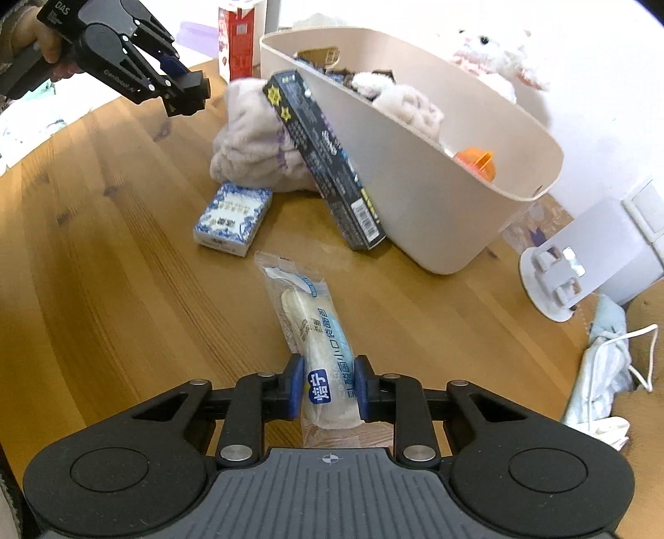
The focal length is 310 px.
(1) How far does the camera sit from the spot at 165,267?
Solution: The spot at 165,267 sits about 9.0 inches away.
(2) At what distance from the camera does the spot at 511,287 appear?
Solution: About 10.9 inches from the camera.
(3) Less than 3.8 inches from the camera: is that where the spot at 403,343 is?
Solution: No.
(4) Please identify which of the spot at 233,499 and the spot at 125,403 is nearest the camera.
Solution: The spot at 233,499, I think.
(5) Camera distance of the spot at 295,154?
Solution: Its depth is about 9.2 inches.
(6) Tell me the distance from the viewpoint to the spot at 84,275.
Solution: Approximately 8.3 inches.
